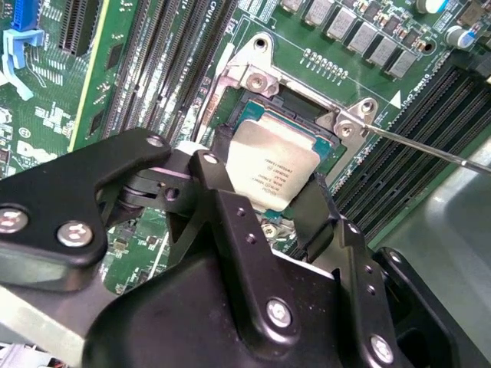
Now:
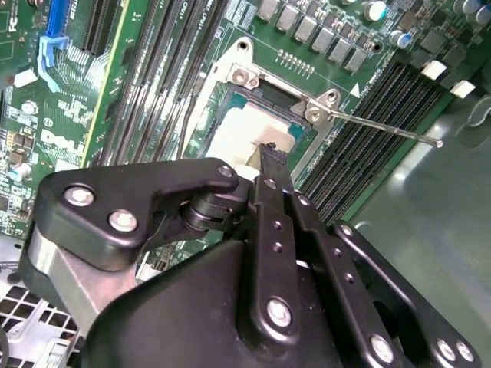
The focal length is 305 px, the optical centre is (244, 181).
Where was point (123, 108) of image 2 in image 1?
[114, 117]
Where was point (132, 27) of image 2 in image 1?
[120, 19]
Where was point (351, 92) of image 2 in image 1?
[391, 102]
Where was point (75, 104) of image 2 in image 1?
[56, 112]
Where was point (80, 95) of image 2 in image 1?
[62, 101]
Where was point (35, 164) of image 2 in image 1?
hidden
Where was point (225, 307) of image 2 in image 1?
on the gripper
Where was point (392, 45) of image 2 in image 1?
[447, 45]
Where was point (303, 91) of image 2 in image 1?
[332, 100]
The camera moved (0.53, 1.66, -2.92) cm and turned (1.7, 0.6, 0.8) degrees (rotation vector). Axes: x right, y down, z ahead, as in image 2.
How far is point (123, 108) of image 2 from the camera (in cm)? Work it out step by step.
In image 1: (114, 117)
Lens distortion: small
Without the rotation = (114, 117) rotated by (-1.7, -0.6, -0.8) degrees = (110, 128)
Parallax in y = 128 - 108 = 20 px
Pixels from centre = 128 - 181 = -53 px
Depth = (focal length · move down - pixels from centre · move ahead) / parallax = (305 · 1.66 - (-53) · (-2.92)) / 20 = (506.3 - 154.76) / 20 = 351.54 / 20 = 17.6 cm
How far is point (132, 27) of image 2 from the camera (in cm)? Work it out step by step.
In image 1: (120, 19)
Lens distortion: small
Without the rotation = (120, 19) rotated by (-1.7, -0.6, -0.8) degrees = (116, 31)
Parallax in x = 116 - 132 = -16 px
Pixels from centre = 116 - 244 = -128 px
Depth = (focal length · move right - pixels from centre · move ahead) / parallax = (305 · 0.53 - (-128) · (-2.92)) / (-16) = (161.65 - 373.76) / (-16) = -212.11 / (-16) = 13.3 cm
